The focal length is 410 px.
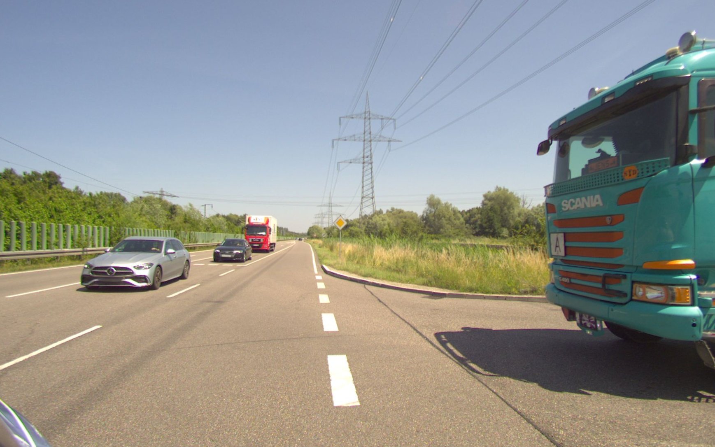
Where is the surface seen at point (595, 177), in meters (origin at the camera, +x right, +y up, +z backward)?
(2.67, 0.50, -4.67)

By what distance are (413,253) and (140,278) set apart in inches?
423

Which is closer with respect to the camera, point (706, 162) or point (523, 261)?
point (706, 162)

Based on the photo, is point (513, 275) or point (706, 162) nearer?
point (706, 162)

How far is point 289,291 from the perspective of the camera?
11926 mm

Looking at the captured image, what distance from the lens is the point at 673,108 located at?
17.8 ft

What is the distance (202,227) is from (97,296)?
1951 inches

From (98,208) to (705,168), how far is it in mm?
34090

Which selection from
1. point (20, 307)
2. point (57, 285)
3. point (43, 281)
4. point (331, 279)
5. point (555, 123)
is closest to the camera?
point (555, 123)

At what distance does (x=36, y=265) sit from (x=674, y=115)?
22.3 metres

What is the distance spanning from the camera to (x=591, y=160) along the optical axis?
16.3ft

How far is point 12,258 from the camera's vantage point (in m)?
16.1

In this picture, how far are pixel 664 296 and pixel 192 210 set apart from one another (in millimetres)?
61542

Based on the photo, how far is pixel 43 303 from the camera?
28.8 feet

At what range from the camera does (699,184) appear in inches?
147

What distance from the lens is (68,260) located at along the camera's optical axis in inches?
818

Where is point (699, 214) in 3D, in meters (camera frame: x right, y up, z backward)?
(3.05, 0.08, -3.73)

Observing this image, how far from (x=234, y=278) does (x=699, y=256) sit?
14435 millimetres

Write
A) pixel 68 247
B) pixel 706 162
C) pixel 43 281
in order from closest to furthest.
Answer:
pixel 706 162
pixel 43 281
pixel 68 247

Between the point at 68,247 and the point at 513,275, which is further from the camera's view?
the point at 68,247

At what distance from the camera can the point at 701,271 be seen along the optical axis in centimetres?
375

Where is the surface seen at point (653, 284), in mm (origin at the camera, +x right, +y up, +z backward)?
(2833, -568, -3988)

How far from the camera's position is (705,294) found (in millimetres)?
3696
